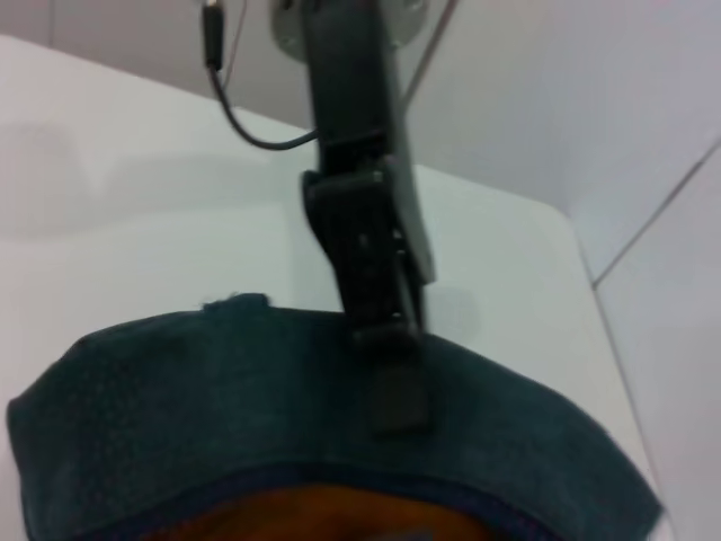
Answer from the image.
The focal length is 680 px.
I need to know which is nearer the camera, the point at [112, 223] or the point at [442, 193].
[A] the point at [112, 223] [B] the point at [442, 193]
[A]
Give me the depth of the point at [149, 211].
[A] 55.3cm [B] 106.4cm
[A]
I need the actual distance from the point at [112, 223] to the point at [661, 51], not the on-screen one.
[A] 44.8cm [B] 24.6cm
[A]
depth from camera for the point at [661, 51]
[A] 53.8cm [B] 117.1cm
[A]
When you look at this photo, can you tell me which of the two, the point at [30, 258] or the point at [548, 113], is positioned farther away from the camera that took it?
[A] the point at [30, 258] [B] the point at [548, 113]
[B]
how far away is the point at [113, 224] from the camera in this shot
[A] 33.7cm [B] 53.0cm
[B]
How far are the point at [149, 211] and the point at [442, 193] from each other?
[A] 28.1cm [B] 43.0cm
[A]
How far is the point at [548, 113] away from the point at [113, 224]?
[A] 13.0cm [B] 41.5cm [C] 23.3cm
[B]
